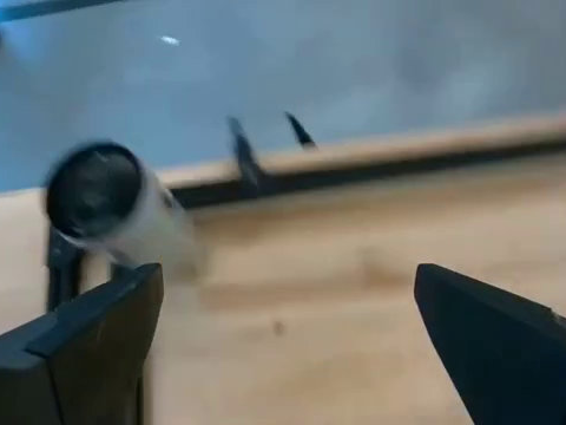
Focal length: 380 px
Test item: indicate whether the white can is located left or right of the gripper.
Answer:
Left.
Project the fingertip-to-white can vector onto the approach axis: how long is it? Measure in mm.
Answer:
85 millimetres.
